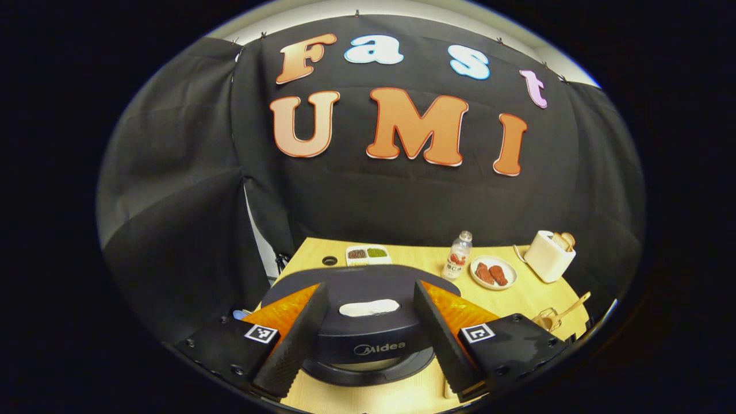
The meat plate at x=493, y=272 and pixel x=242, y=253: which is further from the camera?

Pixel x=242, y=253, it's more distant.

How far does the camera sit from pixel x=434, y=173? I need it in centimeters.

Roughly 59.7 cm.

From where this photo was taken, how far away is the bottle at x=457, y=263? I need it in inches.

About 17.5 in.

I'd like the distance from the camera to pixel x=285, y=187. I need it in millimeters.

It's roughly 697 mm from the lens.

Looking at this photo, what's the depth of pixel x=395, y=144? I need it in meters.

About 0.562 m from the camera.

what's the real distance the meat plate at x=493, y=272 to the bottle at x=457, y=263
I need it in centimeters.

It's about 20.7 cm.

